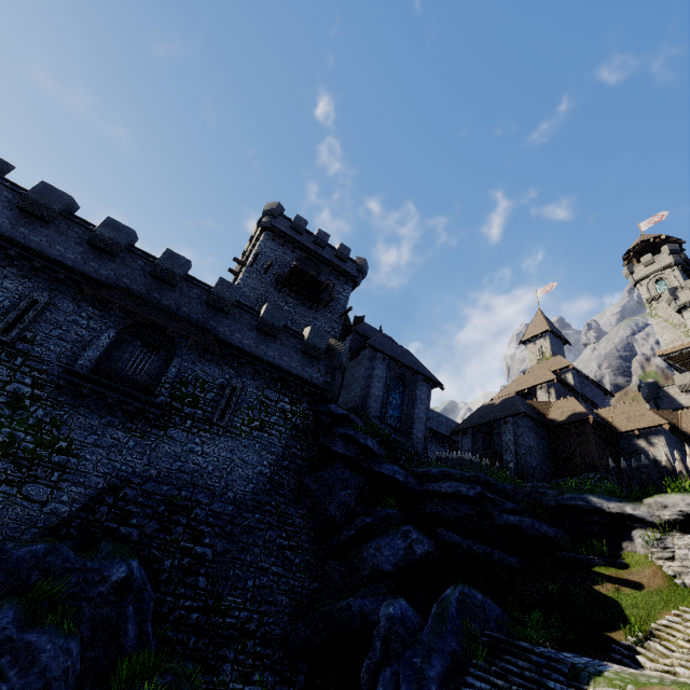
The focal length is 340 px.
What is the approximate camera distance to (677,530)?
1420cm

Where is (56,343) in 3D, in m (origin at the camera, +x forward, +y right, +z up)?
(14.98, -12.53, 0.07)

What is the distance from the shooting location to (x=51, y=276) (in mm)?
15930

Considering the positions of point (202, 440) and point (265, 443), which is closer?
point (202, 440)

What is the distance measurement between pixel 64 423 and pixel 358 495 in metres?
13.7

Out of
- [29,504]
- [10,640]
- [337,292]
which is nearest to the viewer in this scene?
[10,640]

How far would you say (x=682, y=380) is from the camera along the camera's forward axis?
3506 cm

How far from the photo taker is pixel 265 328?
786 inches

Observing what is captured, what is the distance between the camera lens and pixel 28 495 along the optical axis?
12633 millimetres

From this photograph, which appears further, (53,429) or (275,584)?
(275,584)

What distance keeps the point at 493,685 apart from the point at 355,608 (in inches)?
244

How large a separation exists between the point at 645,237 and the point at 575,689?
67.3 metres

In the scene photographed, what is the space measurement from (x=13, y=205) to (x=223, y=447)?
48.8ft

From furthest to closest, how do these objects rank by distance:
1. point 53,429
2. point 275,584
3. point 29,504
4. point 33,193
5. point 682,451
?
point 682,451, point 33,193, point 275,584, point 53,429, point 29,504

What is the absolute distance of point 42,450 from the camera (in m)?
13.3

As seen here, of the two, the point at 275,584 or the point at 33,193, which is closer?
the point at 275,584

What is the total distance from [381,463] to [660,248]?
6085cm

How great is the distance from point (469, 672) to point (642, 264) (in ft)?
210

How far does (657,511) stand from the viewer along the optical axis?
1480cm

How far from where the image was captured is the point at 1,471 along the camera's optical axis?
12.5 meters

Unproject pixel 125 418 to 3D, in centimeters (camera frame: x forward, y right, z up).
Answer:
(1502, -955, -321)

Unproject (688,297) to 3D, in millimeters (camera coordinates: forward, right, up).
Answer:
(43094, 42892, 5993)

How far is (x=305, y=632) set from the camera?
14.1 m
